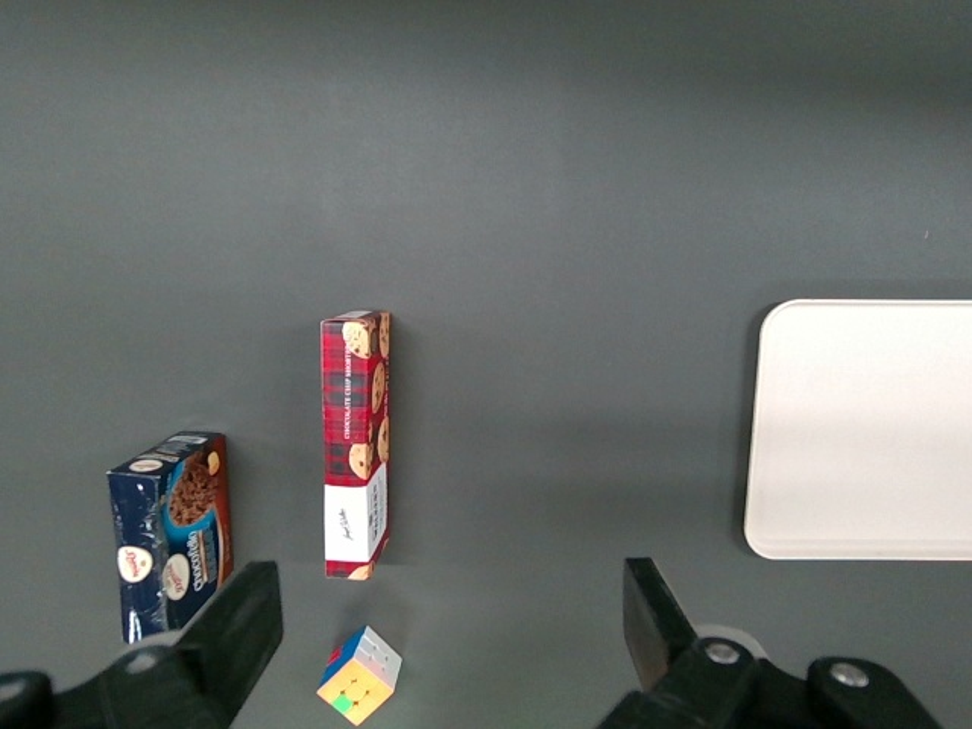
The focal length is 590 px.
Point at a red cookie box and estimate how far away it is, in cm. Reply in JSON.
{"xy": [356, 337], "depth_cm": 49.0}
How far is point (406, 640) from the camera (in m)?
0.629
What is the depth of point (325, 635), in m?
0.629
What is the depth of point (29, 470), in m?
0.597
